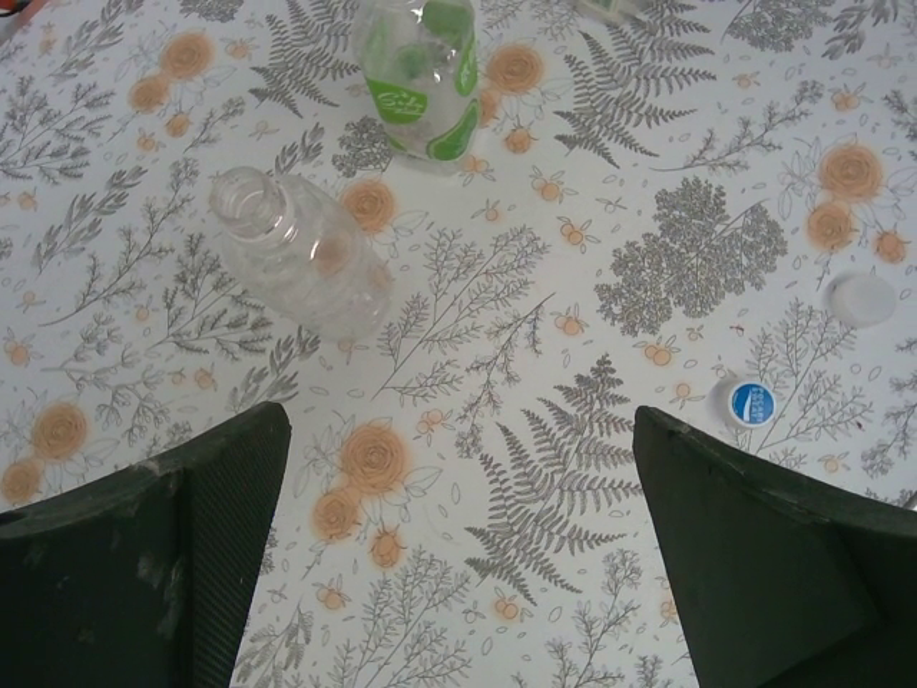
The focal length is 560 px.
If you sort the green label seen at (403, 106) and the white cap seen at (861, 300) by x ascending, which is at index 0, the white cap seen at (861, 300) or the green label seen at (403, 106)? The green label.
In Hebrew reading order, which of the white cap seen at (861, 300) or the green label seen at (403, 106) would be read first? The white cap.
